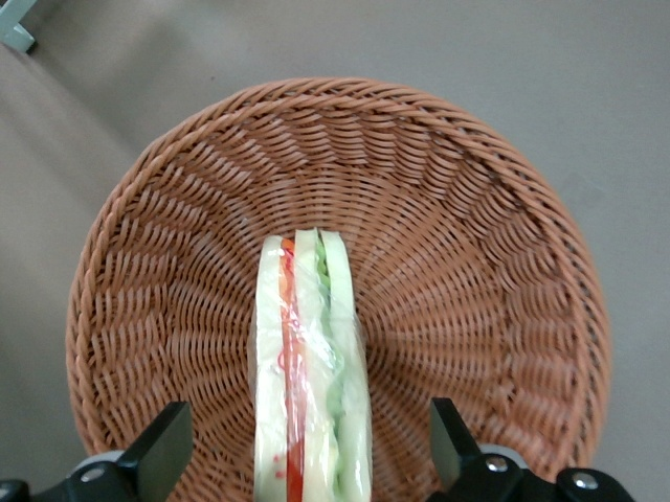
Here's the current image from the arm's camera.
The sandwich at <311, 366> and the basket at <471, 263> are 13 cm apart.
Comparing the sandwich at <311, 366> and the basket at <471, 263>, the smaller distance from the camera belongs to the sandwich.
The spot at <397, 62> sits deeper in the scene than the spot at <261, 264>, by 5 cm.
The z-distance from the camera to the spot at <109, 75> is 29 cm.
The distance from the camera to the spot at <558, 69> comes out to 26 cm.
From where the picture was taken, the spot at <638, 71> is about 25 cm away.
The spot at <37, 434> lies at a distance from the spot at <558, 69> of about 44 cm.
